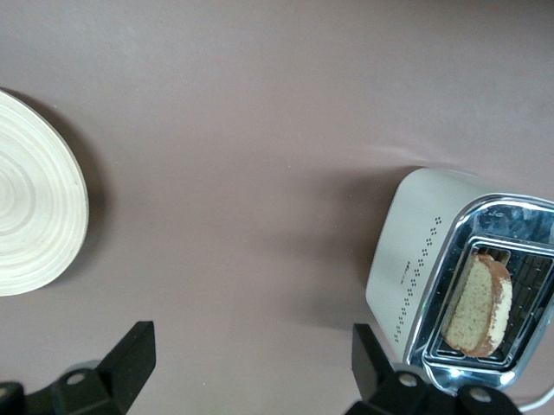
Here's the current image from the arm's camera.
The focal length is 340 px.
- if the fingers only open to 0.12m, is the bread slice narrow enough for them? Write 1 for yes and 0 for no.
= 1
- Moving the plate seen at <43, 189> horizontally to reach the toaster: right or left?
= right
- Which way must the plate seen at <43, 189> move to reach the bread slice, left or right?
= right
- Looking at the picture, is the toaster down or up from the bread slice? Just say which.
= up
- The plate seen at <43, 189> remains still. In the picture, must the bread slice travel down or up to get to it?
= up
